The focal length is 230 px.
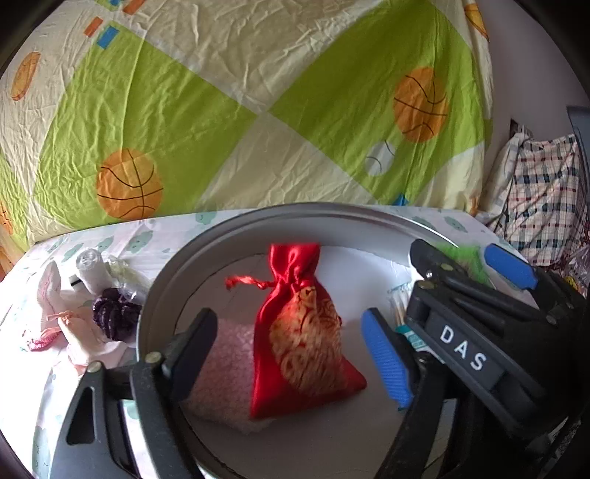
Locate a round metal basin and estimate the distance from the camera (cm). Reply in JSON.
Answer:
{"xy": [332, 217], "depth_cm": 25.1}

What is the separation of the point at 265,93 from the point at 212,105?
80mm

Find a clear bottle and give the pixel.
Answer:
[92,269]

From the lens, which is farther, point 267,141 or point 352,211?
point 267,141

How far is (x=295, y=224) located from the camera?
0.25 meters

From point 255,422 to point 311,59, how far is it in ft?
1.36

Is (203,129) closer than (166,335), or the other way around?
(166,335)

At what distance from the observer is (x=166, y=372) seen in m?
0.06

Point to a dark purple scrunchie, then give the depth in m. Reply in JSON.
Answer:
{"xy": [114, 317], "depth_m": 0.161}

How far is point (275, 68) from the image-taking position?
0.815ft

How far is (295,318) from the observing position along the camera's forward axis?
0.377ft

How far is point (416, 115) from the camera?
0.31 meters

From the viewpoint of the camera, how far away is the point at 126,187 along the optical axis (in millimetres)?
314

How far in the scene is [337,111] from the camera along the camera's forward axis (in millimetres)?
316

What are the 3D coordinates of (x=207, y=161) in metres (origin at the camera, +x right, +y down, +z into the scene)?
(-0.132, -0.147, 0.331)

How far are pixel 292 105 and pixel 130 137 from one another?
266 millimetres

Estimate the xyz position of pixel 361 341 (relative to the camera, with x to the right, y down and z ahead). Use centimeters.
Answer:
(6.1, 7.4, 17.1)

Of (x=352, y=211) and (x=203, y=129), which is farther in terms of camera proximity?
(x=203, y=129)

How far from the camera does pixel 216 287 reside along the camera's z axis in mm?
208

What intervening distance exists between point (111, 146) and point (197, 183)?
7.03 inches
